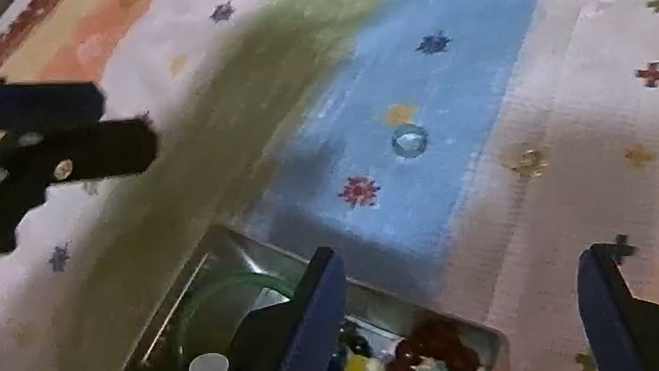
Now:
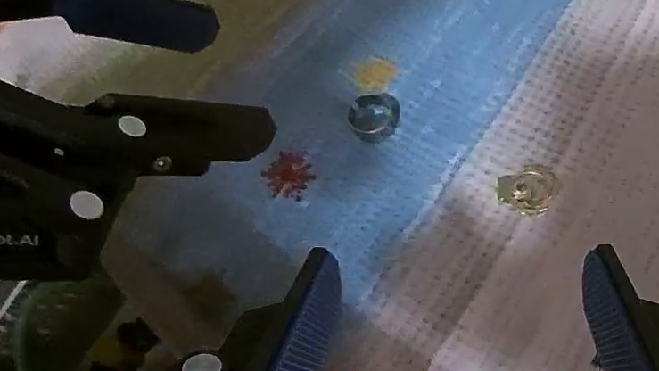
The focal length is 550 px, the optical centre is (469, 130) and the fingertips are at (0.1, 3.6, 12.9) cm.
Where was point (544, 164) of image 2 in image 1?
[534, 143]
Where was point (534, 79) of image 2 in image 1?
[513, 93]
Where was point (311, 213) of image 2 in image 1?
[384, 212]
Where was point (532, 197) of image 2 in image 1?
[532, 163]
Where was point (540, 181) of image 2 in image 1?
[535, 152]
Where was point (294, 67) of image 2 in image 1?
[338, 121]
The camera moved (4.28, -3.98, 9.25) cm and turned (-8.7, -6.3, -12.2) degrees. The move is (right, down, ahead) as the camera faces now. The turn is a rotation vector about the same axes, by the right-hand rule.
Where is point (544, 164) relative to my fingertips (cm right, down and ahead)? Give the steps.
In image 1: (534, 143)
Lens distortion: small
Without the rotation = (534, 143) rotated by (8.7, 6.3, 12.2) degrees = (601, 80)
Disparity in y = 80 − 164 = -84 px
Pixels from centre = 80 − 130 = -50 px
Depth = (focal length × move down − pixels from centre × move ahead) ÷ disparity = (550 × (-3.98) − (-50) × 9.25) ÷ (-84) = (-2189 − (-462.5)) ÷ (-84) = -1726.5 ÷ (-84) = 20.6 cm
Right of the camera = (x − centre x) × depth ÷ focal length = (544 − 469) × 20.6 ÷ 550 = 2.8 cm
Down from the camera = (y − centre y) × depth ÷ focal length = (164 − 130) × 20.6 ÷ 550 = 1.3 cm
From the fingertips = (right, down, depth) − fingertips = (2.8, 1.3, 20.6) − (0.1, 3.6, 12.9) = (2.7, -2.3, 7.7) cm
Between the fingers? no
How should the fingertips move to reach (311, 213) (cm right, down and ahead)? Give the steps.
In image 1: (384, 212)
Lens distortion: small
Without the rotation = (384, 212) rotated by (8.7, 6.3, 12.2) degrees = (439, 115)
Disparity in x = 439 − 311 = 128 px
Pixels from centre = 439 − 469 = -30 px
Depth = (focal length × move right − pixels from centre × move ahead) ÷ disparity = (550 × 4.28 − (-30) × 9.25) ÷ 128 = (2354 − (-277.5)) ÷ 128 = 2631.5 ÷ 128 = 20.6 cm
Right of the camera ≈ -6.1 cm
Down from the camera ≈ 3.2 cm
From the fingertips = (right, down, depth) − fingertips = (-6.1, 3.2, 20.6) − (0.1, 3.6, 12.9) = (-6.2, -0.4, 7.7) cm
Between the fingers? no
